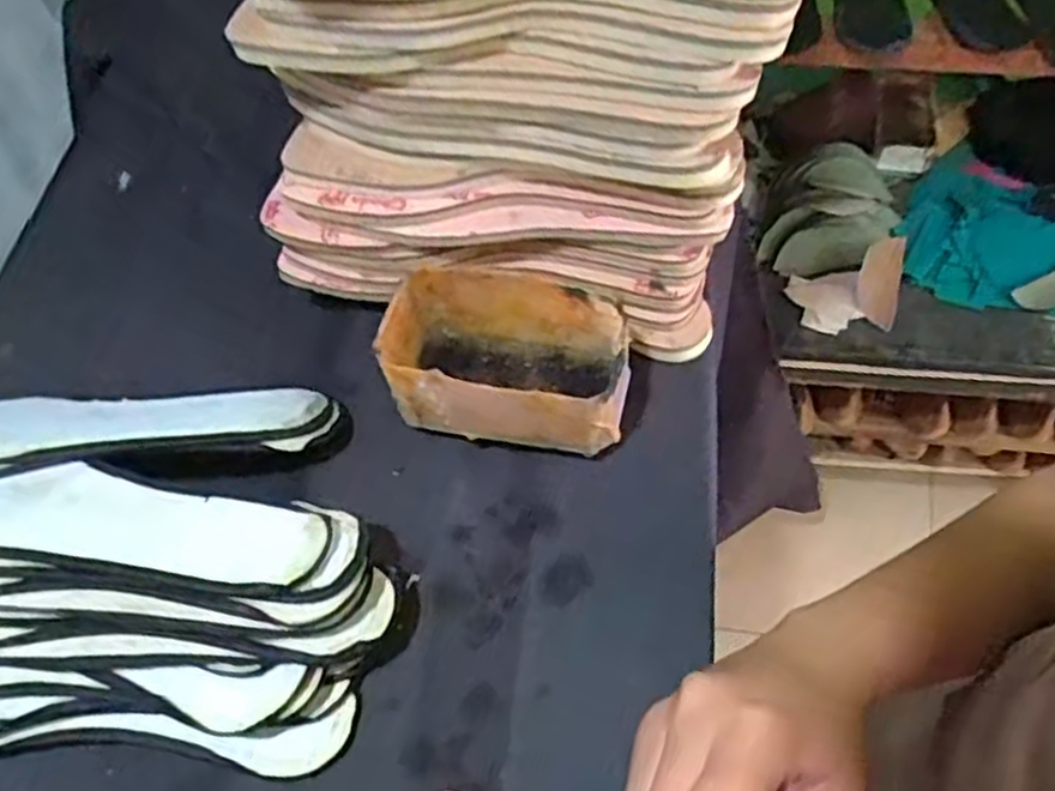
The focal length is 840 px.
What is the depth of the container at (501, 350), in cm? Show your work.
Edges: (375, 354), (628, 354)
Physical size ≈ 13.9 cm
Size in the image = 628 - 375 = 253 px
Distance from the camera = focal length * physical size / size in the image = 840 * 13.9 / 253 = 46.2 cm
